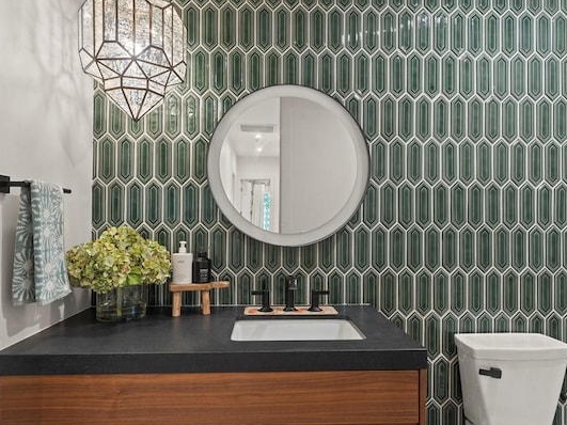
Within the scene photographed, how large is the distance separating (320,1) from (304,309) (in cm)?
134

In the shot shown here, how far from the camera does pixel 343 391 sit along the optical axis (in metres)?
1.39

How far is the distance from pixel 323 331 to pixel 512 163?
1110mm

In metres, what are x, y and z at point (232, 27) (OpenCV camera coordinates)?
(-0.22, -0.81, 2.18)

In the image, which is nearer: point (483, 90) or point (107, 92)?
point (107, 92)

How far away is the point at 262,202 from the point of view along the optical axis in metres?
2.12

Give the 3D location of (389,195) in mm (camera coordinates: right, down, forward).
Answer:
(461, -72, 2179)

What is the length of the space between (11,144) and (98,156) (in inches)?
27.3

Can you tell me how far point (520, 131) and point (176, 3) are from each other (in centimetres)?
161

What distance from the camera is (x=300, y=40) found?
219cm

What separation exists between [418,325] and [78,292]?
1.43 m

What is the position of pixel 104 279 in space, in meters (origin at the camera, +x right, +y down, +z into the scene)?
(-0.61, 0.23, 1.68)

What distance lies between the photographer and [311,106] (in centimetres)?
216

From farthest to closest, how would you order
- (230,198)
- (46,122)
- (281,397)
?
(230,198), (46,122), (281,397)

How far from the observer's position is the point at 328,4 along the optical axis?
2.20 meters

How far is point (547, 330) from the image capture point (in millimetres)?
2192

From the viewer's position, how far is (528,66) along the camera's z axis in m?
2.21

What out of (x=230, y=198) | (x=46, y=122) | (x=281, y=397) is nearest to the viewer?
(x=281, y=397)

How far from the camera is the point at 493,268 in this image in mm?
2190

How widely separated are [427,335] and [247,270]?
0.84 m

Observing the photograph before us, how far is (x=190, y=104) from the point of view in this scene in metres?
2.15

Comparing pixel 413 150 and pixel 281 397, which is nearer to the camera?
pixel 281 397
